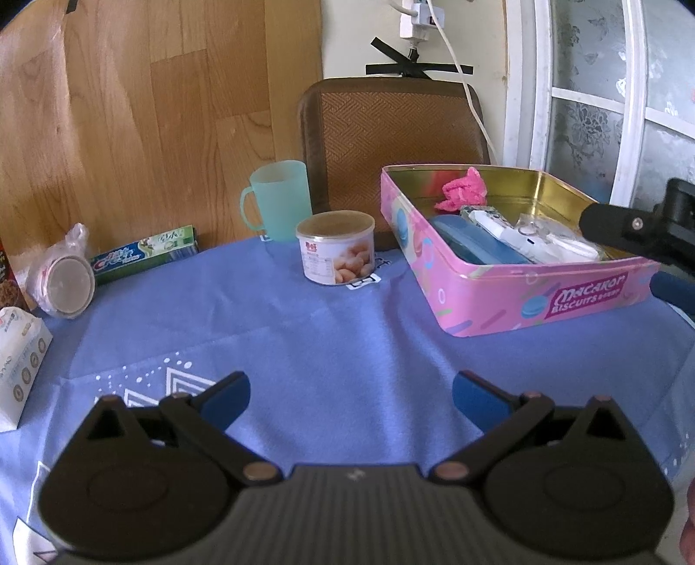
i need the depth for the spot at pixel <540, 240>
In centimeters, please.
33 centimeters
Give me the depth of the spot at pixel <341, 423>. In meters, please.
0.20 meters
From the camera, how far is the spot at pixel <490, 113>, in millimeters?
560 millimeters
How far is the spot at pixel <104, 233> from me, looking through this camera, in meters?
0.41 meters
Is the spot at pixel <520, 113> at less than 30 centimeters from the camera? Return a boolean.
false
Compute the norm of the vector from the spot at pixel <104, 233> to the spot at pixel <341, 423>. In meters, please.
0.50 meters
